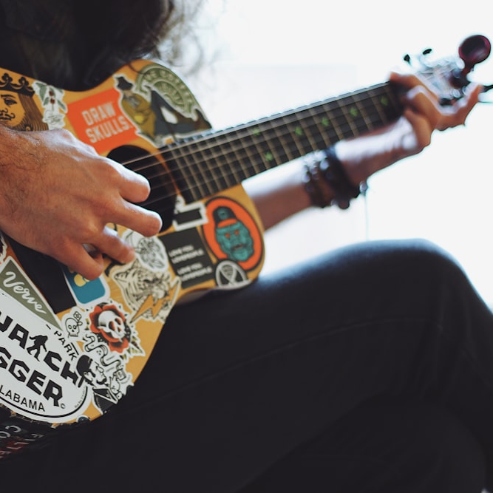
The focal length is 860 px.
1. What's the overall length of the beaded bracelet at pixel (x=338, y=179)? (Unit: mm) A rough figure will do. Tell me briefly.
That's around 82 mm.
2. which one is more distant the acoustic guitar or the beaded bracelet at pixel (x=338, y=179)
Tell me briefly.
It would be the beaded bracelet.
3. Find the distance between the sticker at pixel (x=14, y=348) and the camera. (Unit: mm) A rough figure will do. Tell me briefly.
782 mm, roughly.
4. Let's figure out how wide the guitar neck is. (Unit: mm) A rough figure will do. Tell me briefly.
It measures about 57 mm.
